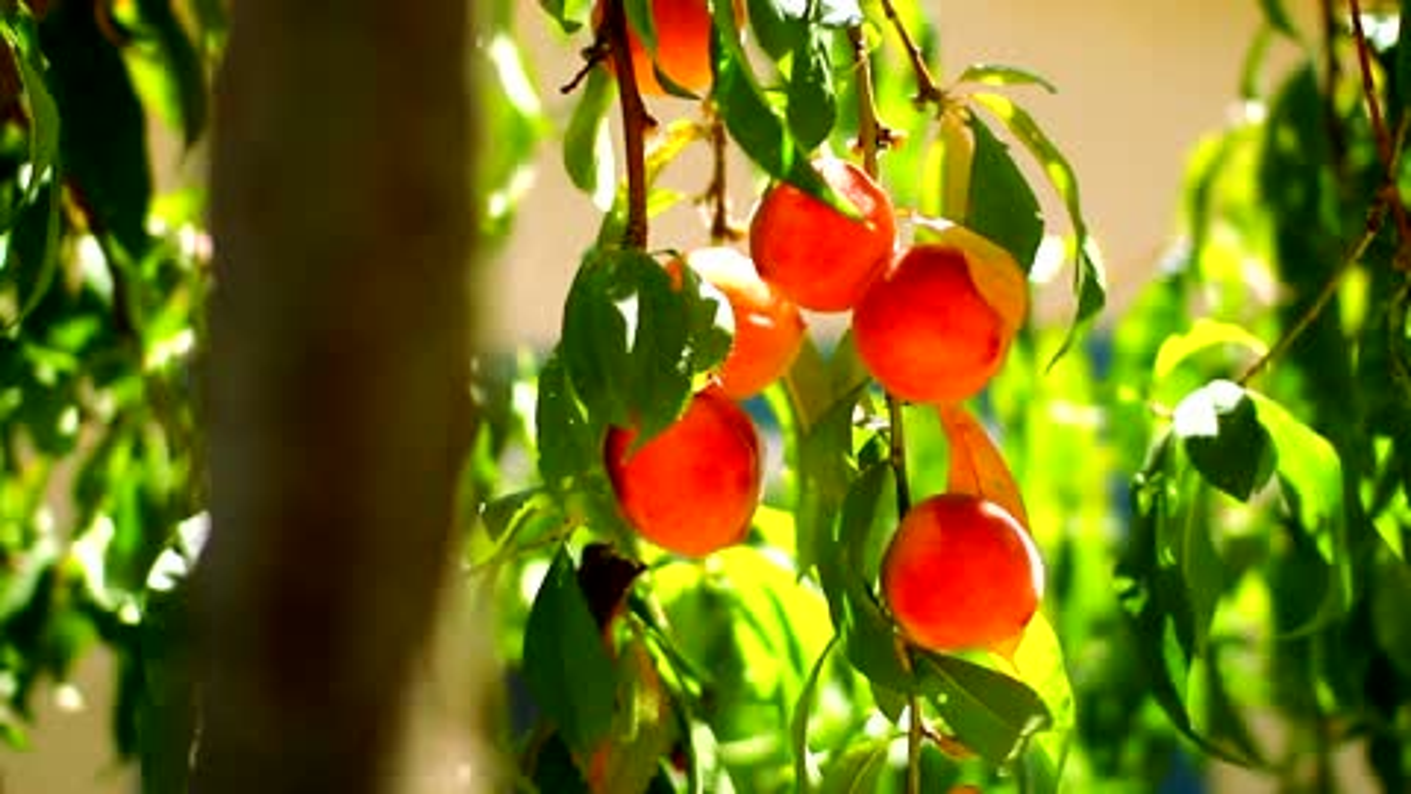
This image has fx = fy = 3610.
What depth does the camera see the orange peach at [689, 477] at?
1.34 m
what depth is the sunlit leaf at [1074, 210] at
1.43 m
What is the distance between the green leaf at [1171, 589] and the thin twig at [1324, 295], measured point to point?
0.14 m
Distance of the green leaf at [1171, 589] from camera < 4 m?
yep
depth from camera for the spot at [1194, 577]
1.49 m
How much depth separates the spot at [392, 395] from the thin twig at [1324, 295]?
0.72 m
